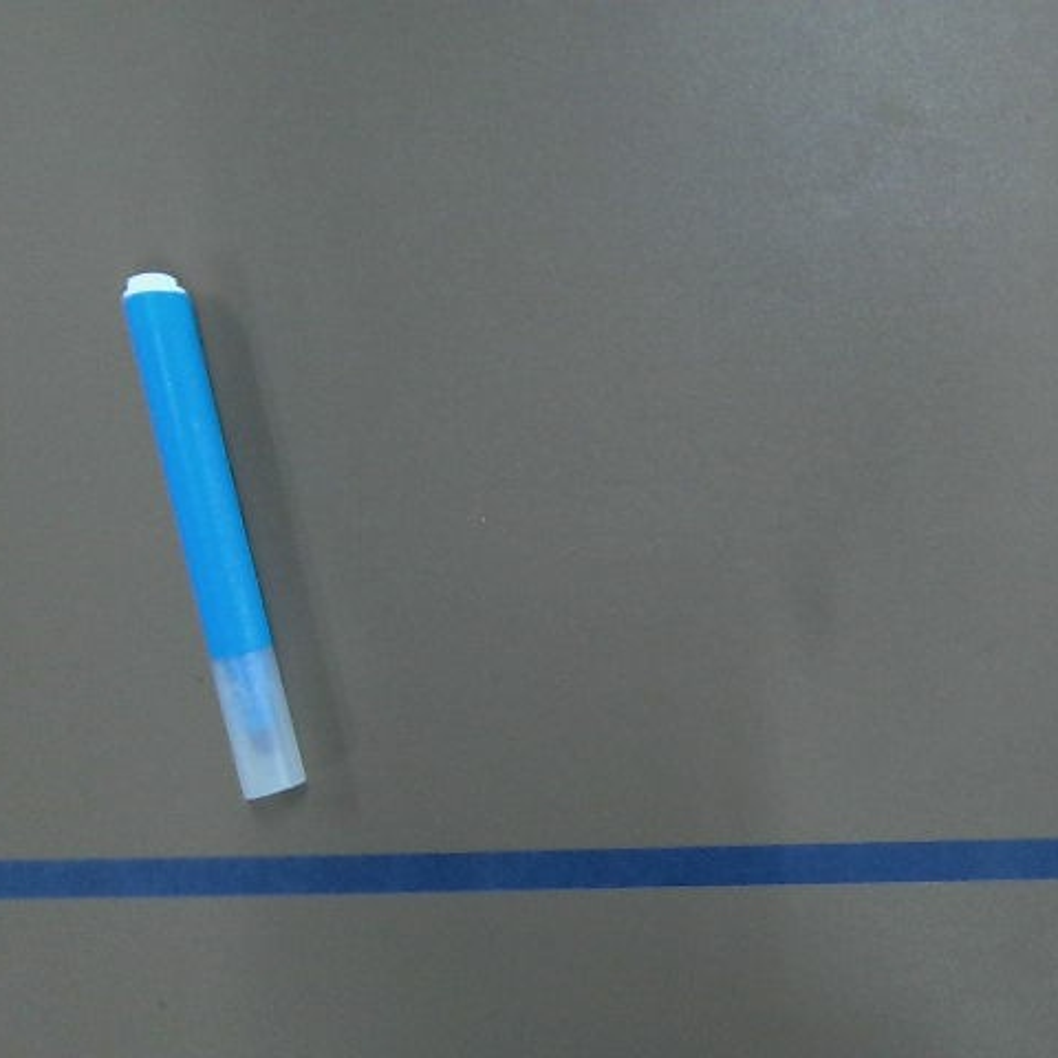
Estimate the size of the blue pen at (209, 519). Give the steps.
Actual span ≈ 13.3 cm
Edge pixels: (150, 274), (276, 792)
Span in pixels = √((276 − 150)² + (792 − 274)²) = 533 px
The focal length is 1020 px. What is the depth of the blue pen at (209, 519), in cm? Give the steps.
Depth = focal length × actual span / span in pixels = 1020 × 13.3 / 533 = 25.5 cm
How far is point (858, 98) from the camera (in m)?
0.257
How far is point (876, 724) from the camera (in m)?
0.254
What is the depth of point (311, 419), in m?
0.262
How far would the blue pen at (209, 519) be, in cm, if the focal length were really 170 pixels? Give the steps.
Depth = focal length × actual span / span in pixels = 170 × 13.3 / 533 = 4.2 cm
